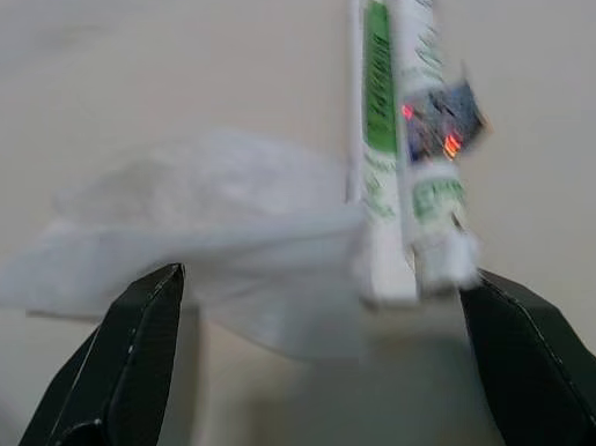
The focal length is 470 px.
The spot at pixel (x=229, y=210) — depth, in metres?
0.109 metres
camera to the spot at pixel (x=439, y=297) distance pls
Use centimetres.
11.1 centimetres
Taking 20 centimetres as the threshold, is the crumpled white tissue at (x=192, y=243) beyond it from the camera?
nope
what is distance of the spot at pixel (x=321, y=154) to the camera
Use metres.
0.134 metres
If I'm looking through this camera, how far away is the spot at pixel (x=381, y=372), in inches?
4.1 inches
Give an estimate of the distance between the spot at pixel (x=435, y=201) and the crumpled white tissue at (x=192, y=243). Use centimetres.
5.6 centimetres
